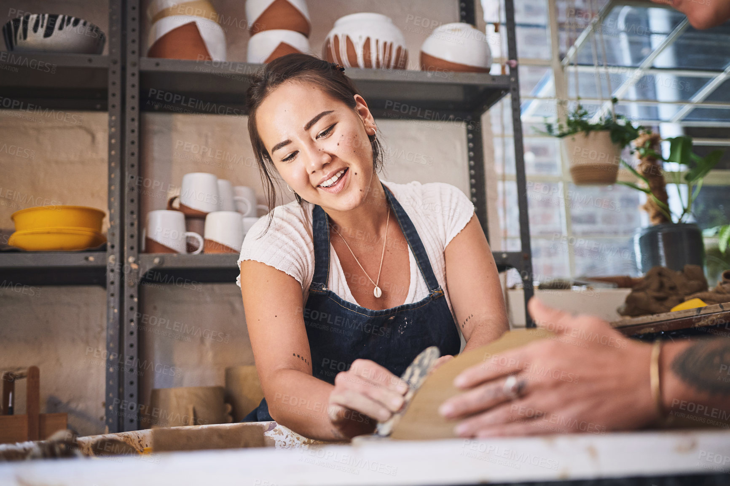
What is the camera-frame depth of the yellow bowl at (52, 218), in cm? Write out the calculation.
Edge pixels: (10, 216), (103, 218)
Real size parallel to the image plane ≈ 25.5 cm
Size in the image = √((103 − 10)² + (218 − 216)²) = 93 px
Focal length ≈ 530 px
Depth = focal length × real size ÷ size in the image = 530 × 25.5 ÷ 93 = 145.3 cm
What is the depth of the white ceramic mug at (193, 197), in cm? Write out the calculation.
Edge pixels: (168, 201), (218, 201)
Real size parallel to the image plane ≈ 15.4 cm
Size in the image = 218 − 168 = 50 px
Depth = focal length × real size ÷ size in the image = 530 × 15.4 ÷ 50 = 163.2 cm
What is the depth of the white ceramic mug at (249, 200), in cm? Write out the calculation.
Edge pixels: (235, 207), (267, 207)
Real size parallel to the image plane ≈ 10.8 cm
Size in the image = 267 − 235 = 32 px
Depth = focal length × real size ÷ size in the image = 530 × 10.8 ÷ 32 = 178.9 cm
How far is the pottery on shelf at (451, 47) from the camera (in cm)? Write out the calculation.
Edge pixels: (420, 50), (490, 50)
Real size parallel to the image plane ≈ 23.2 cm
Size in the image = 490 − 420 = 70 px
Depth = focal length × real size ÷ size in the image = 530 × 23.2 ÷ 70 = 175.7 cm
